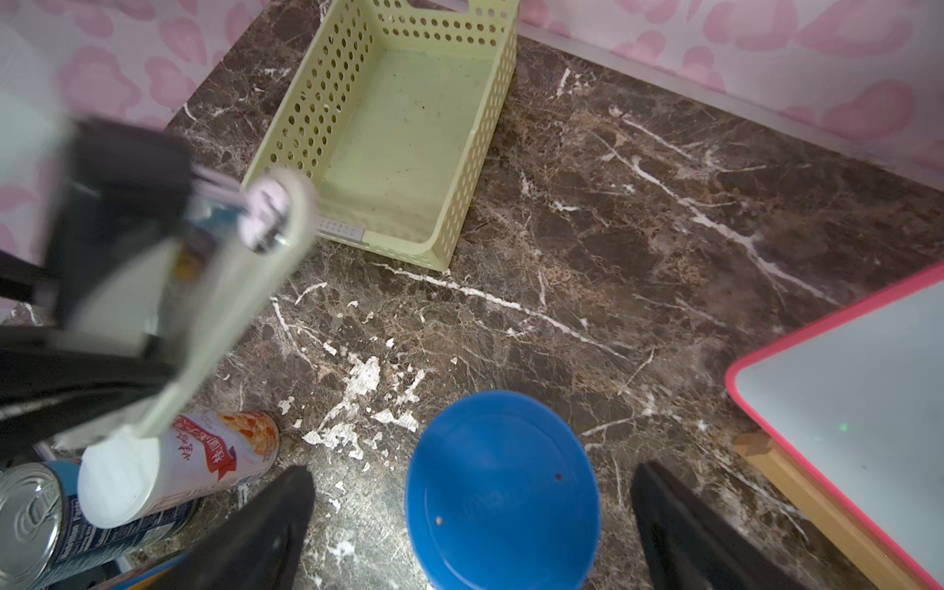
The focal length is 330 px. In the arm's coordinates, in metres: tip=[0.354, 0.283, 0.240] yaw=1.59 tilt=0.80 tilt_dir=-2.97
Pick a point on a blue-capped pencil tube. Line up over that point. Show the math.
Blue-capped pencil tube: at (503, 490)
Where the gripper would land: (479, 472)
Error right in the image ≈ 0.008 m
Error up in the image ≈ -0.005 m
Image right, in the arm's axes = (cos(yaw), sin(yaw)) = (cos(1.59), sin(1.59)) = (-0.019, 1.000)
Image up, in the arm's axes = (-sin(yaw), cos(yaw)) = (-1.000, -0.019)
Move = error right * image right + error up * image up = 0.008 * (-0.019, 1.000) + (-0.005) * (-1.000, -0.019) = (0.005, 0.008) m
New position = tip + move = (0.354, 0.283) + (0.005, 0.008) = (0.359, 0.291) m
Distance to move = sqrt(0.005^2 + 0.008^2) = 0.009 m
Lined up already (within 0.02 m)? 0.009 < 0.02, so yes
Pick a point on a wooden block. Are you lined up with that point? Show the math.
Wooden block: at (797, 490)
Where the gripper would land: (479, 472)
Error right in the image ≈ 0.195 m
Error up in the image ≈ -0.024 m
Image right, in the arm's axes = (cos(yaw), sin(yaw)) = (cos(1.59), sin(1.59)) = (-0.019, 1.000)
Image up, in the arm's axes = (-sin(yaw), cos(yaw)) = (-1.000, -0.019)
Move = error right * image right + error up * image up = 0.195 * (-0.019, 1.000) + (-0.024) * (-1.000, -0.019) = (0.020, 0.195) m
New position = tip + move = (0.354, 0.283) + (0.020, 0.195) = (0.374, 0.478) m
Distance to move = sqrt(0.020^2 + 0.195^2) = 0.196 m
Lined up (within 0.02 m)? 0.196 >= 0.02, so no
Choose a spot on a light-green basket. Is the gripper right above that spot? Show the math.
Light-green basket: at (409, 143)
Where the gripper would land: (479, 472)
Error right in the image ≈ -0.110 m
Error up in the image ≈ 0.314 m
Image right, in the arm's axes = (cos(yaw), sin(yaw)) = (cos(1.59), sin(1.59)) = (-0.019, 1.000)
Image up, in the arm's axes = (-sin(yaw), cos(yaw)) = (-1.000, -0.019)
Move = error right * image right + error up * image up = -0.110 * (-0.019, 1.000) + 0.314 * (-1.000, -0.019) = (-0.312, -0.116) m
New position = tip + move = (0.354, 0.283) + (-0.312, -0.116) = (0.042, 0.167) m
Distance to move = sqrt((-0.312)^2 + (-0.116)^2) = 0.333 m
Lined up (within 0.02 m)? 0.333 >= 0.02, so no
